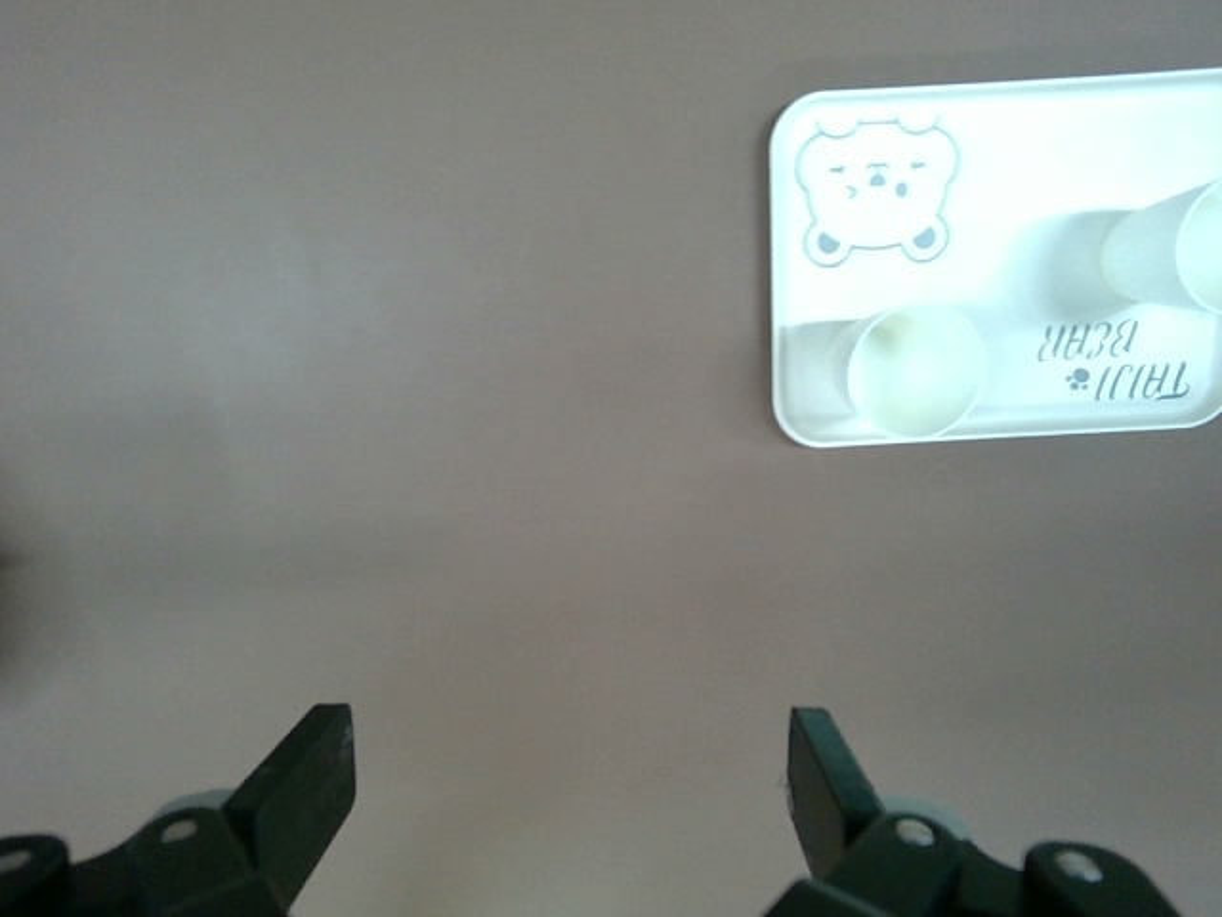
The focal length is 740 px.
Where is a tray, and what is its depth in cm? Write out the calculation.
Pixel: (1007, 180)
Edges: (989, 85), (1008, 436)
Apparent size = sqrt((1008 - 989)^2 + (436 - 85)^2) = 352 px
True size ≈ 22.3 cm
Distance from the camera = focal length * true size / apparent size = 740 * 22.3 / 352 = 46.9 cm
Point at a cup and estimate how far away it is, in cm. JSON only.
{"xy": [1159, 258], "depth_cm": 41.7}
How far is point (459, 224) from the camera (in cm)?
47.6
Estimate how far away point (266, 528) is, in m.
0.52
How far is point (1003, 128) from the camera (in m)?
0.46
